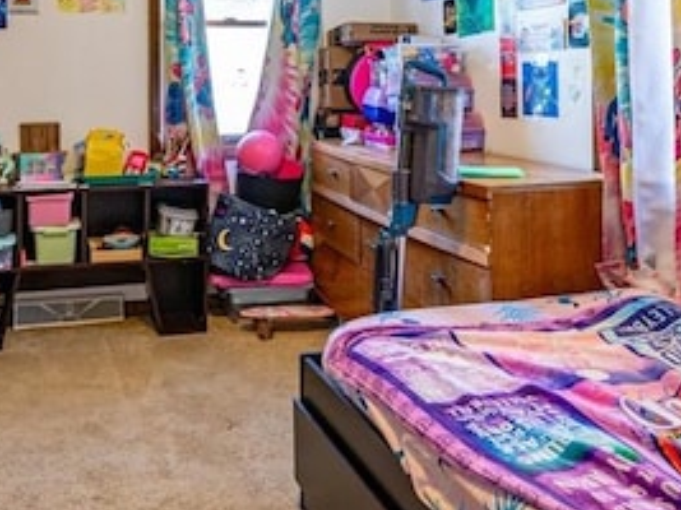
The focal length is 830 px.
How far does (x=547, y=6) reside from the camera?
2.99 metres

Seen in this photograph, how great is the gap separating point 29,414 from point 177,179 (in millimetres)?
1303

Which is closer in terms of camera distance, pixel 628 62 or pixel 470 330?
pixel 470 330

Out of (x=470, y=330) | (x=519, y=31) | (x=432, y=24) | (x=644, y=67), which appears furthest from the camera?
(x=432, y=24)

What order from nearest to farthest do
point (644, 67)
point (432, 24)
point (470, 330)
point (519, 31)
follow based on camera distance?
point (470, 330) < point (644, 67) < point (519, 31) < point (432, 24)

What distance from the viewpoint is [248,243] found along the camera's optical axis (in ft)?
12.9

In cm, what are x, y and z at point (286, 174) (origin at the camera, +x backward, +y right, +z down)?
(-404, -26, -40)

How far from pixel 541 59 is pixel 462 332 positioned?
1490 mm

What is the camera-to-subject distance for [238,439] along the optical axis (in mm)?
2719

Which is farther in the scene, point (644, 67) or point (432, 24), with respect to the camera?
point (432, 24)

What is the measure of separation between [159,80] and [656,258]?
8.30 ft

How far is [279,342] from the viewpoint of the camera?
369 centimetres

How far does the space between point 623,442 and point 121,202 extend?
10.1 ft

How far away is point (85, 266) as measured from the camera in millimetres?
3786

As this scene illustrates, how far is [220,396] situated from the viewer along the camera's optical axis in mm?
3078

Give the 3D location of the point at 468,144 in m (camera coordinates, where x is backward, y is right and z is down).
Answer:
(-3.36, 0.52, -0.46)

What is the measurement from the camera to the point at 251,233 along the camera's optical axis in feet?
12.9

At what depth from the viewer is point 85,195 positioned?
3779mm

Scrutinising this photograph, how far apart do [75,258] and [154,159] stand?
0.64 metres

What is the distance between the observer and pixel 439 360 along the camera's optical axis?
1839mm

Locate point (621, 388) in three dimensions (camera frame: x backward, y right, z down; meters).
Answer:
(-1.70, 0.56, 0.26)

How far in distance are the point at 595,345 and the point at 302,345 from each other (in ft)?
6.14

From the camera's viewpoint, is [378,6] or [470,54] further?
[378,6]
